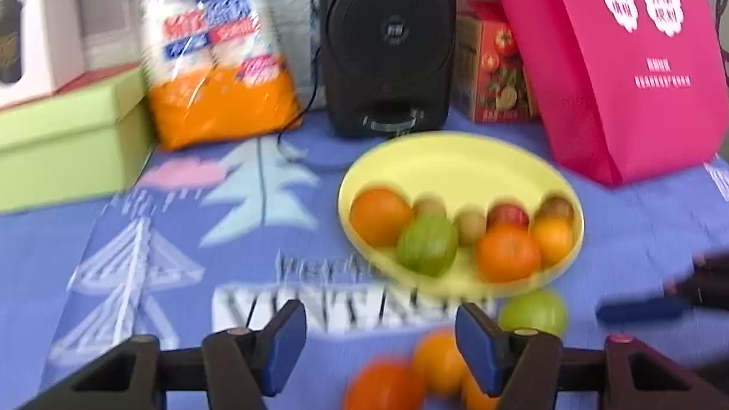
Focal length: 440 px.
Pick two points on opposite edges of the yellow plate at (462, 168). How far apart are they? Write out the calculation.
Physical size ≈ 18.0 cm
Edges: (337, 207), (583, 224)
Apparent size = √((583 − 337)² + (224 − 207)²) = 247 px
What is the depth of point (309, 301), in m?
0.251
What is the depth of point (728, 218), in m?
0.336
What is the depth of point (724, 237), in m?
0.313
